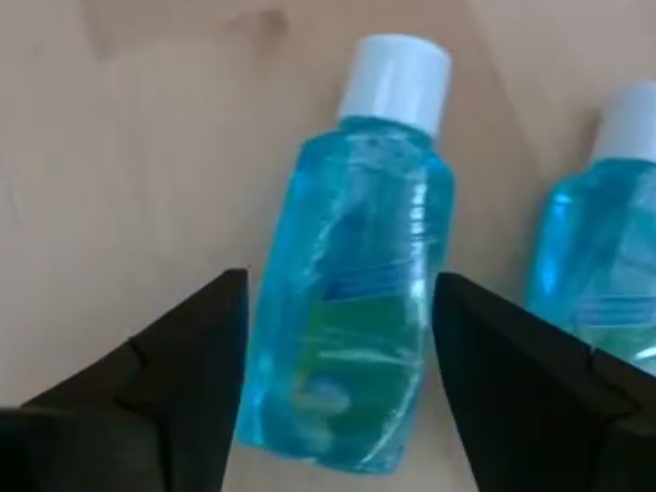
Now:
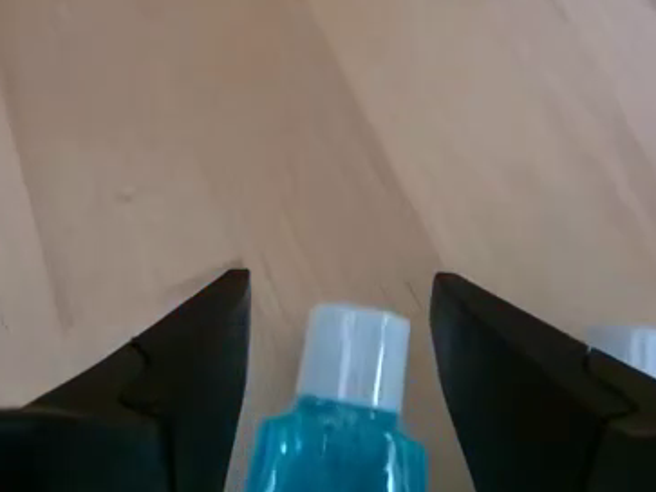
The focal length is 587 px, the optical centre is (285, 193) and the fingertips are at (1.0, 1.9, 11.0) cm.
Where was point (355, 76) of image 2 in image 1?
out of view
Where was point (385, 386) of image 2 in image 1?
[423, 108]
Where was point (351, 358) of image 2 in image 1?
[399, 80]
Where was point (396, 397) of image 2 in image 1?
[433, 120]
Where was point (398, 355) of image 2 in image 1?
[438, 82]
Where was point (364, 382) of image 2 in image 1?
[403, 103]
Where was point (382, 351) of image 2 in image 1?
[422, 78]
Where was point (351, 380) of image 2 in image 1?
[392, 101]
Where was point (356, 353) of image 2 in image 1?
[405, 77]
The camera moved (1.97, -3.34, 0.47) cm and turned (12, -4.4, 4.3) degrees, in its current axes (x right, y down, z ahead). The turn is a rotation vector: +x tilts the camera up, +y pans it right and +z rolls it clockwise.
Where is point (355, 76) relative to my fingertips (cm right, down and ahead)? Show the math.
In image 1: out of view, so can't triangulate
Estimated depth ≈ 17.4 cm
Right of the camera = (x − centre x) × depth / focal length = (355 − 285) × 17.4 / 587 = 2.1 cm
Down from the camera = (y − centre y) × depth / focal length = (76 − 193) × 17.4 / 587 = -3.5 cm
Offset = (right, down, depth) − fingertips = (2.1, -3.5, 17.4) − (1.0, 1.9, 11.0) = (1.1, -5.4, 6.4) cm
Would the fingertips close on that exact spot? no
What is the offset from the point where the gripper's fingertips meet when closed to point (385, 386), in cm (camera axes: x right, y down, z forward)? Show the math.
In image 1: (423, 108)
Lens distortion: small
Corrected for the turn = (423, 108) rotated by (-12, 4.4, -4.3) degrees = (468, 219)
Disparity in y = 219 − 386 = -167 px
Pixels from centre = 219 − 193 = 26 px
Depth = (focal length × move down − pixels from centre × move ahead) / disparity = (587 × (-3.34) − 26 × 0.47) / (-167) = (-1960.58 − 12.22) / (-167) = -1972.8 / (-167) = 11.8 cm
Right of the camera = (x − centre x) × depth / focal length = (385 − 285) × 11.8 / 587 = 2.0 cm
Down from the camera = (y − centre y) × depth / focal length = (386 − 193) × 11.8 / 587 = 3.9 cm
Offset = (right, down, depth) − fingertips = (2.0, 3.9, 11.8) − (1.0, 1.9, 11.0) = (1.0, 2.0, 0.8) cm
Would the fingertips close on that exact spot? no
